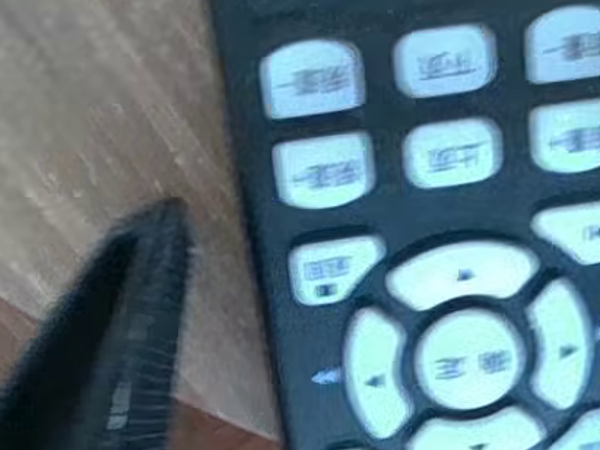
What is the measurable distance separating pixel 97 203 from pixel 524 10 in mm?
61

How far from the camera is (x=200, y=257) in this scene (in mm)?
130

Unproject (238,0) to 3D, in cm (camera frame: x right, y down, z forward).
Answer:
(-0.6, -2.4, 10.2)

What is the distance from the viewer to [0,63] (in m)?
0.122

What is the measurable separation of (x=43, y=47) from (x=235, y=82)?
32mm

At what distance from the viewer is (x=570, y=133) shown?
0.344ft

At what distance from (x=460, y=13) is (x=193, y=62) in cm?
3.8

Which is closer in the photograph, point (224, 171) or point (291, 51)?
point (291, 51)

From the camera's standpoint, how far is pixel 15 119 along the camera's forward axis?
4.90 inches

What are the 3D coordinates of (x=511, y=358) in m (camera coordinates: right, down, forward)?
(0.026, 0.016, 0.112)

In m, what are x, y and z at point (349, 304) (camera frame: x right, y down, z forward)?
(0.006, 0.009, 0.110)

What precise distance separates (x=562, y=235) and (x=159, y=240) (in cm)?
4.6

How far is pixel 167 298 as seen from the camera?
104mm

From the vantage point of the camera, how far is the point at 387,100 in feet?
0.340

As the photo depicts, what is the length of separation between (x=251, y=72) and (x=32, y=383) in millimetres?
39

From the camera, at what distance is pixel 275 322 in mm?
111

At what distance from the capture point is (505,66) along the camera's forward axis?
0.103 meters

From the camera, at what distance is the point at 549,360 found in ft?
0.367

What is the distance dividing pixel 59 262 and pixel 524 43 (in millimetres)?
68

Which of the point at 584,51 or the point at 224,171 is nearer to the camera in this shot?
the point at 584,51
